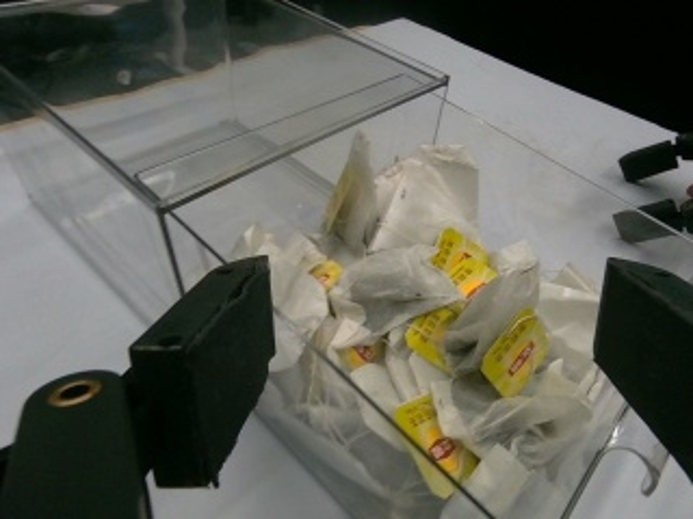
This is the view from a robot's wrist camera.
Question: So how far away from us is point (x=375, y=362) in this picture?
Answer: About 0.188 metres

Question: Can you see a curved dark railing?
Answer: Nope

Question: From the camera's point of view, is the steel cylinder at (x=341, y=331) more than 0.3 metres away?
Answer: Not found

